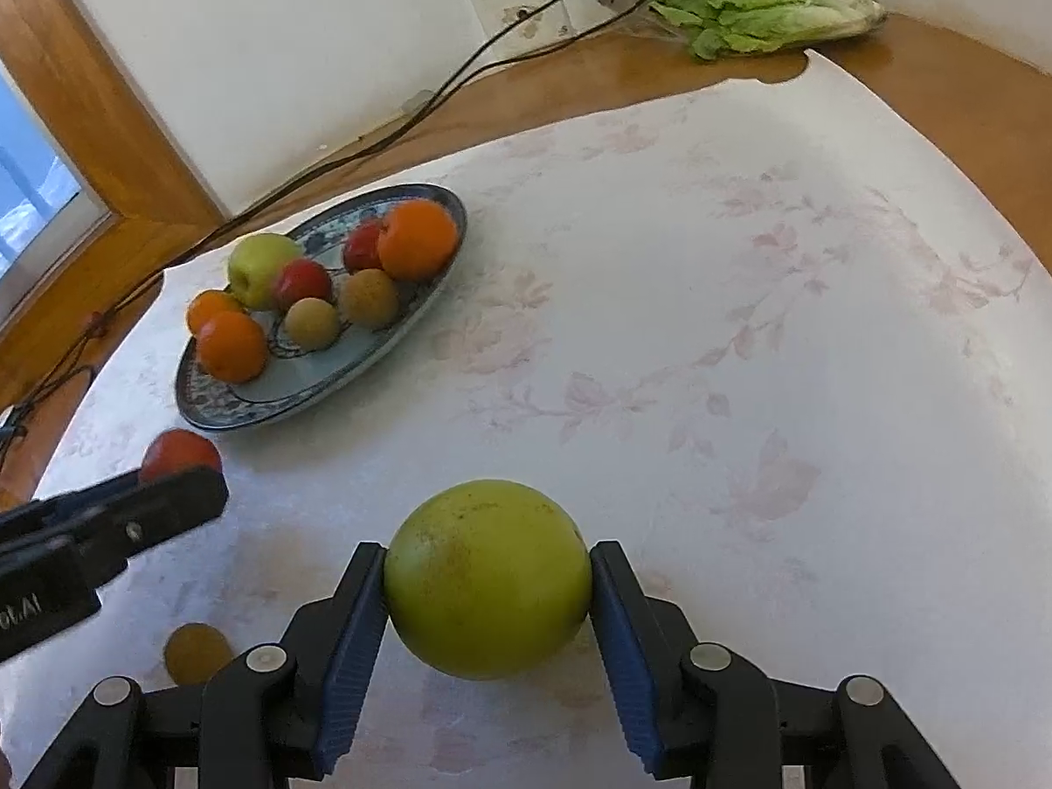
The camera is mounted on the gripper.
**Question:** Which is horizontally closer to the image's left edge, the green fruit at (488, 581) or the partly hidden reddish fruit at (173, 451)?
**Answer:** The partly hidden reddish fruit

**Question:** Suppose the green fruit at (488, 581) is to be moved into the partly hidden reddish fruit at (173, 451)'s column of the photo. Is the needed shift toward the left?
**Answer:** Yes

